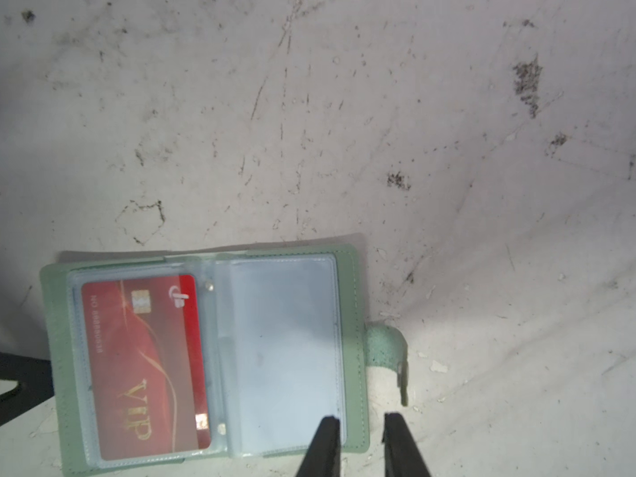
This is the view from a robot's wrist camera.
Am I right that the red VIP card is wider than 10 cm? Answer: No.
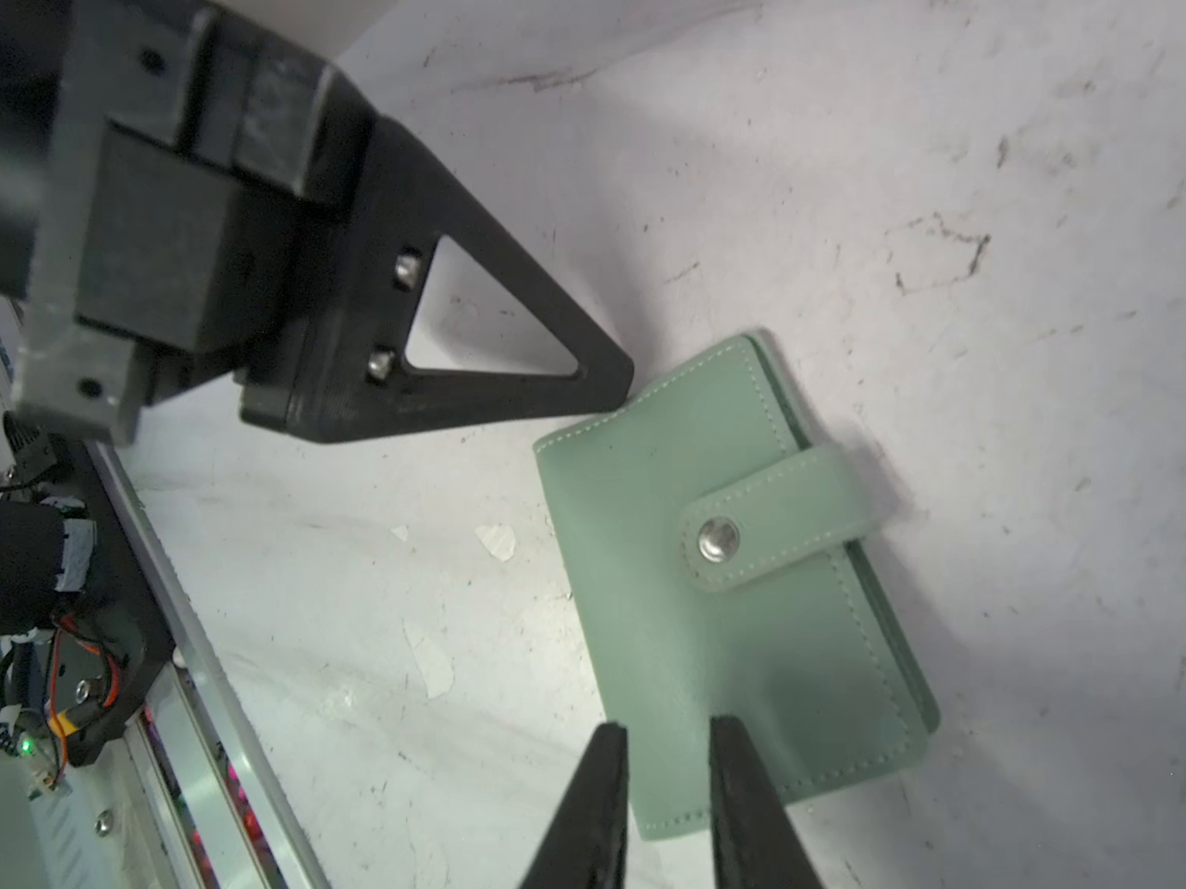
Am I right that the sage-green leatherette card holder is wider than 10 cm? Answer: No.
